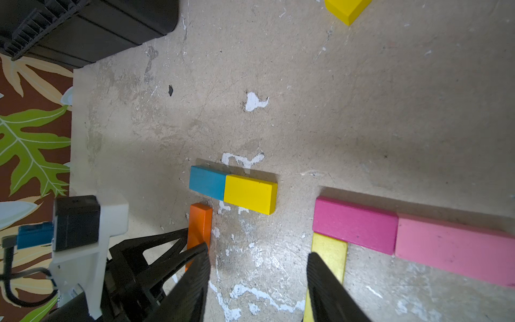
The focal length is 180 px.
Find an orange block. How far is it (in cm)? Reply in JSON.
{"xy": [201, 211], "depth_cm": 23.4}
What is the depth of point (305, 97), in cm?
18.2
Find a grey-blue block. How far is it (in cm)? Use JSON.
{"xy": [206, 179], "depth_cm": 22.7}
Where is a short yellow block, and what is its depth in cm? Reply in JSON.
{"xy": [344, 15], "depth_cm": 15.3}
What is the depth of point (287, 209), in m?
0.192
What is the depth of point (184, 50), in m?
0.266
